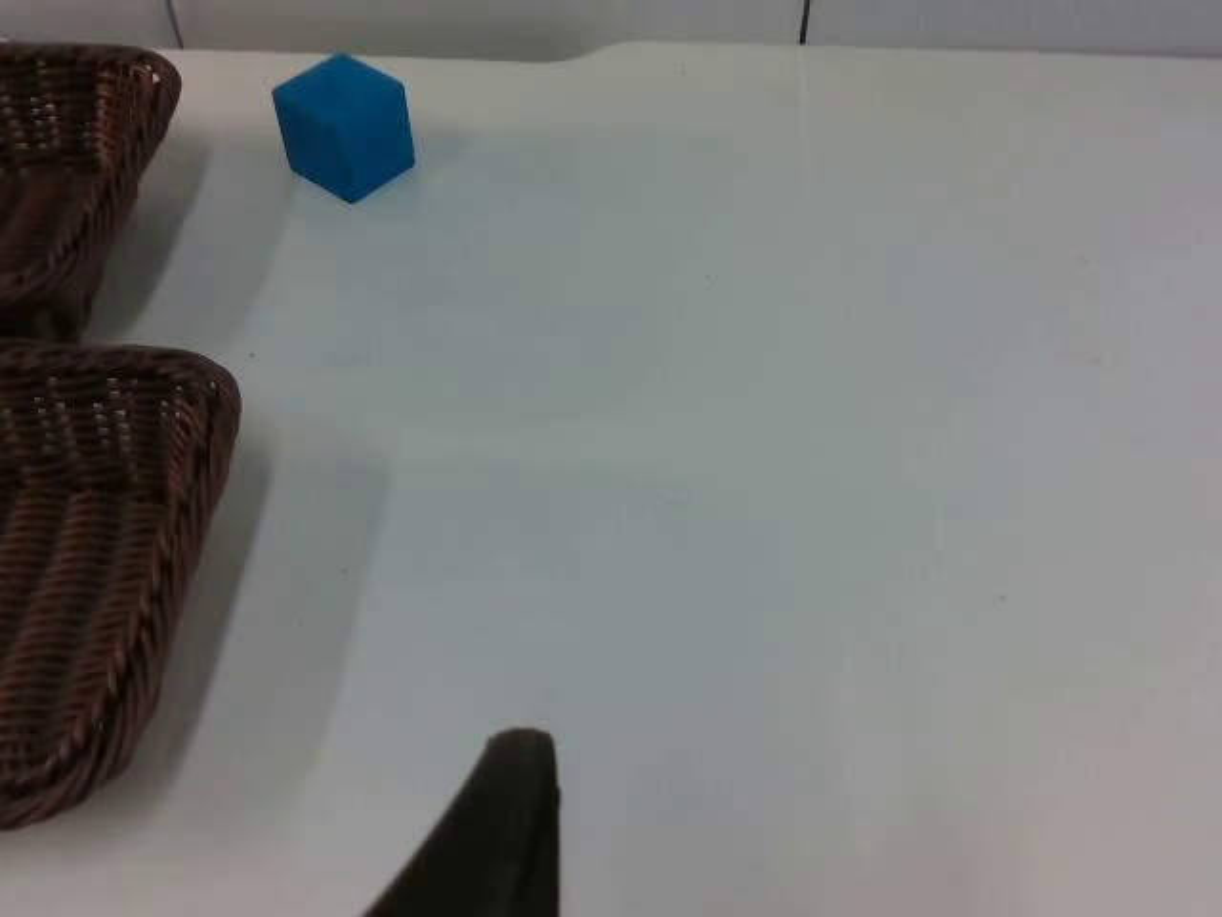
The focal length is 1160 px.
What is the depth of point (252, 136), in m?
0.67
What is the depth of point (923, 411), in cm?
52.9
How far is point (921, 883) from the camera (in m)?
0.39
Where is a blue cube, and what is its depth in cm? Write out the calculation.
Position in the image: (344, 125)
Opposite edges: (288, 160), (405, 95)
Size in pixels = sqrt((405 - 288)^2 + (160 - 95)^2) = 134 px
Actual size: about 7.4 cm
Distance = focal length * actual size / size in pixels = 1160 * 7.4 / 134 = 64.1 cm
